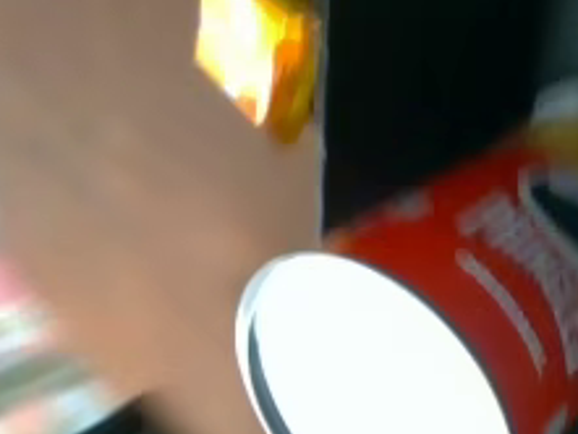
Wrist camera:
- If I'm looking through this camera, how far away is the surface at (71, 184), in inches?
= 25.6
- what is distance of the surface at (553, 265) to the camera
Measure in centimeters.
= 17.3
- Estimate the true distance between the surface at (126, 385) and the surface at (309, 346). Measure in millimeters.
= 517
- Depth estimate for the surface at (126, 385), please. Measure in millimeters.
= 676
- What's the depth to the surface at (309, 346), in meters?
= 0.183
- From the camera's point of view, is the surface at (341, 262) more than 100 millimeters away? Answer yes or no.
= yes
